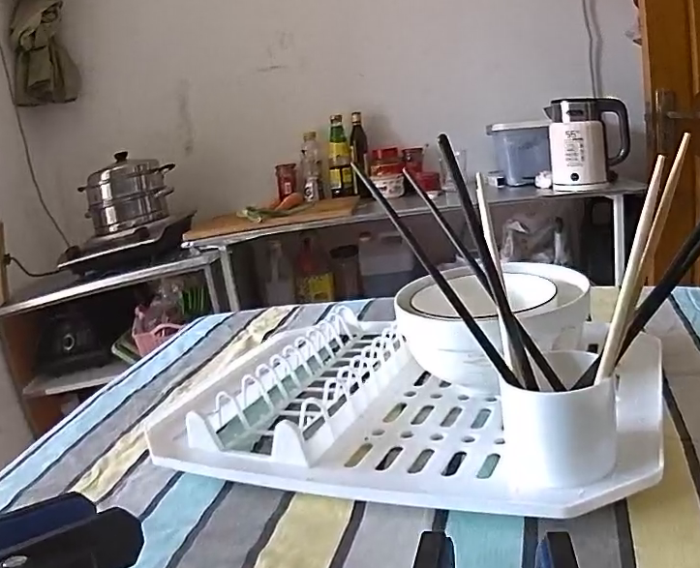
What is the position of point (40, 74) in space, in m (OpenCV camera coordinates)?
(-1.064, -0.736, 1.724)

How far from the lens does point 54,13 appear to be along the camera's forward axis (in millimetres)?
1688

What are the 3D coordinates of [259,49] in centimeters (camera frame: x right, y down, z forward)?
(-31.6, -75.4, 180.8)

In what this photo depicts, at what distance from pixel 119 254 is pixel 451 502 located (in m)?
1.39

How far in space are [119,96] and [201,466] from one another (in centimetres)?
179.3

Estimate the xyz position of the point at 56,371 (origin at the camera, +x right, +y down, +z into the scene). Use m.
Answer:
(-0.914, 0.216, 1.666)

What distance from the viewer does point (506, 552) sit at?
27.9cm

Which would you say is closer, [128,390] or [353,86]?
[128,390]

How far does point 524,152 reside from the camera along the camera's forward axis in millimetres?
1620

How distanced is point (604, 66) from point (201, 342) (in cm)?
161.1

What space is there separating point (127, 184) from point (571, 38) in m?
1.40

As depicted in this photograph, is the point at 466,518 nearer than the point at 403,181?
Yes

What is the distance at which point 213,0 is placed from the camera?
1778 millimetres

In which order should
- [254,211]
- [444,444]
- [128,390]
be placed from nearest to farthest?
1. [444,444]
2. [128,390]
3. [254,211]

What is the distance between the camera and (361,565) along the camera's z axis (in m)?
0.29

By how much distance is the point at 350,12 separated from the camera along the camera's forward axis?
5.792 feet

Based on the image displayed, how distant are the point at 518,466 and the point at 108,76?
6.469 ft

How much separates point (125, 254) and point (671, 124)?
1.48 metres

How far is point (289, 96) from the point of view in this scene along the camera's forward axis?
6.027ft

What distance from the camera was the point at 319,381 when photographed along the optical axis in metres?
0.53

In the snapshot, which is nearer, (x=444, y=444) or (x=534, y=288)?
(x=444, y=444)

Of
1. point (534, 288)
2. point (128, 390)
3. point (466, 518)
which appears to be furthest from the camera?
point (128, 390)

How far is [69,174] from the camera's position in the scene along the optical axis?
191.7 cm
